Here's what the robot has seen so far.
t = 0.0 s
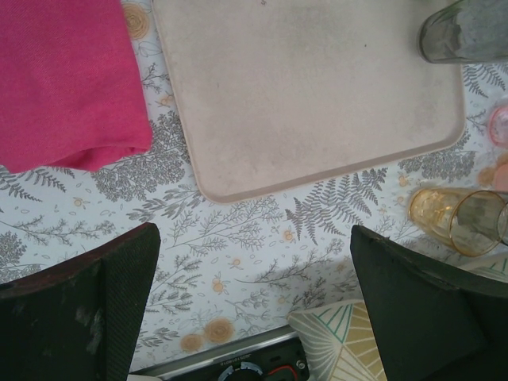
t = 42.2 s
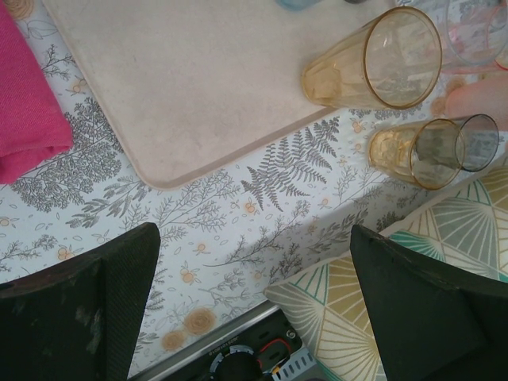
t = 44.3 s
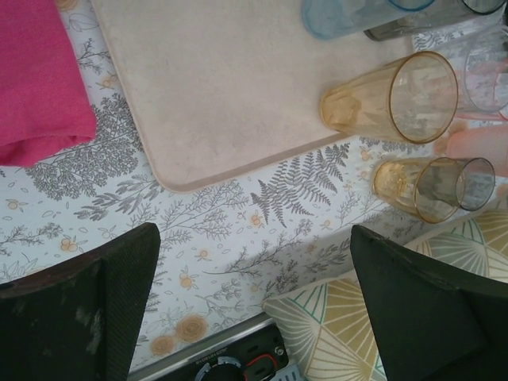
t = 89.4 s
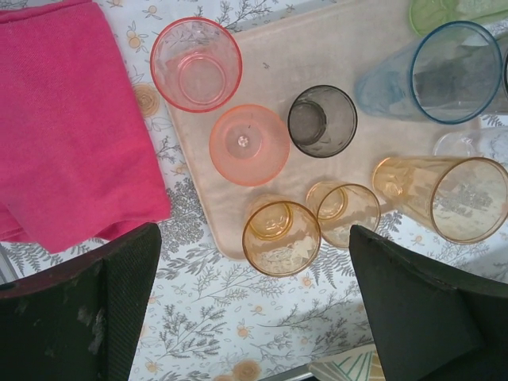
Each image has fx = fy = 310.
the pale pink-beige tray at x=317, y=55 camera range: 379mm.
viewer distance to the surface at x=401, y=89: 273mm.
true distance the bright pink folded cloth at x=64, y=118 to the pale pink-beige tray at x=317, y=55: 299mm.
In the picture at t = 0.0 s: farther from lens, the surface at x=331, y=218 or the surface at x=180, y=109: The surface at x=331, y=218.
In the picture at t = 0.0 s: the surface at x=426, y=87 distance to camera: 422mm.
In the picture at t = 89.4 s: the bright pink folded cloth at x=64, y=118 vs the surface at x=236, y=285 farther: The surface at x=236, y=285.
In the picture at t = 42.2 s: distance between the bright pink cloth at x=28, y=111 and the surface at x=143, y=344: 297mm.
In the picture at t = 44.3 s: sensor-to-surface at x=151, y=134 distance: 345mm.
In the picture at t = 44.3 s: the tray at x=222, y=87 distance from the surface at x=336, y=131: 163mm.
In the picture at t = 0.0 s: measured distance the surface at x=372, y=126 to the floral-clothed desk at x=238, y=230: 228mm.
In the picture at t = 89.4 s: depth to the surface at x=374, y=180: 413mm.
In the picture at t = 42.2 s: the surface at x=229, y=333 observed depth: 421mm.
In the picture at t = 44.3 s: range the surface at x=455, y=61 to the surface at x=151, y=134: 321mm.
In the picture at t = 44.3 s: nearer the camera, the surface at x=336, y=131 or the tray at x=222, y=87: The tray at x=222, y=87.
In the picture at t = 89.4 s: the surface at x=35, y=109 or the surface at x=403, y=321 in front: The surface at x=403, y=321.
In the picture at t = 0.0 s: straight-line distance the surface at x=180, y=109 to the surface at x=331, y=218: 246mm.
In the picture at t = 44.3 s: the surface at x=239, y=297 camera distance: 420mm.
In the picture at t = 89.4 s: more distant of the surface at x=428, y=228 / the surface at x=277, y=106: The surface at x=277, y=106.
